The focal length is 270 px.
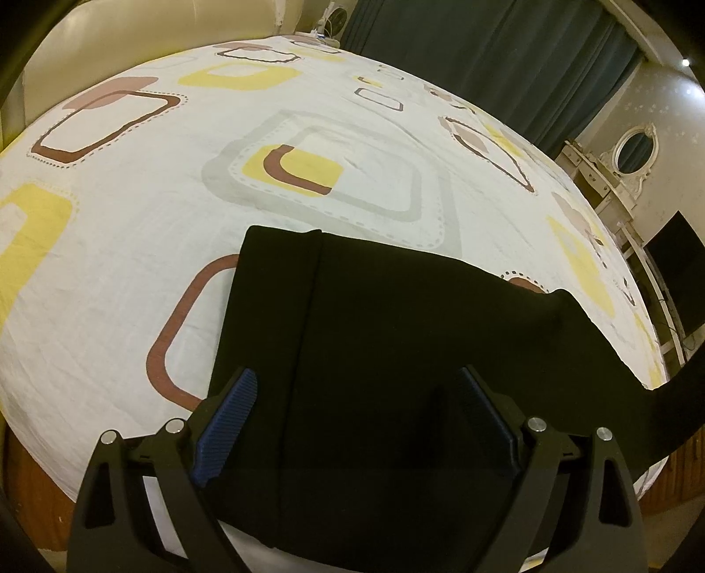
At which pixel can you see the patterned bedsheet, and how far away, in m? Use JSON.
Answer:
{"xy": [132, 247], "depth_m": 0.128}

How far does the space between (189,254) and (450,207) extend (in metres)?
0.253

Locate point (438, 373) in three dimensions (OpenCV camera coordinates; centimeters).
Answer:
(4.2, 4.0, 12.9)

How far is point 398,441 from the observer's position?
10.6 centimetres

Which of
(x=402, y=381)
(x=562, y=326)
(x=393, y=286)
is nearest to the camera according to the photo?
(x=402, y=381)

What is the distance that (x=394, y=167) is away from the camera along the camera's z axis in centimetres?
28.2

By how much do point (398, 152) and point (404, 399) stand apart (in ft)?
0.995

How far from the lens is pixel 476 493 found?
0.095 m

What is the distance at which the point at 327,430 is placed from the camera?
0.102 m

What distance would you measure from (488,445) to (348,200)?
203mm

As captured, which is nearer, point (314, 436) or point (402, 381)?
point (314, 436)

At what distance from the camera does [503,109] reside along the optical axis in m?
2.003

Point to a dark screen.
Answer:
(679,265)

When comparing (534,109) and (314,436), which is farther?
(534,109)

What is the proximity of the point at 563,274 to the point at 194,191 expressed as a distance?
0.455 m

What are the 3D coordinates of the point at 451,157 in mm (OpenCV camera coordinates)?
(154, -223, 375)

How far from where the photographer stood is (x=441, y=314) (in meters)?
0.147

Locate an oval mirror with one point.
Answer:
[635, 146]

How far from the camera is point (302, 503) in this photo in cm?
7.9

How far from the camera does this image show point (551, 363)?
17.2cm
